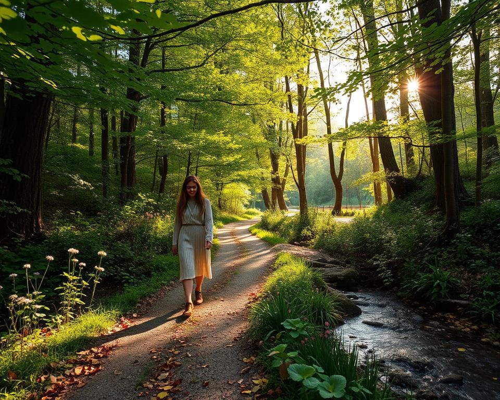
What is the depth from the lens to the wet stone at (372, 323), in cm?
453.5
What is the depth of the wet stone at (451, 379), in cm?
304.1
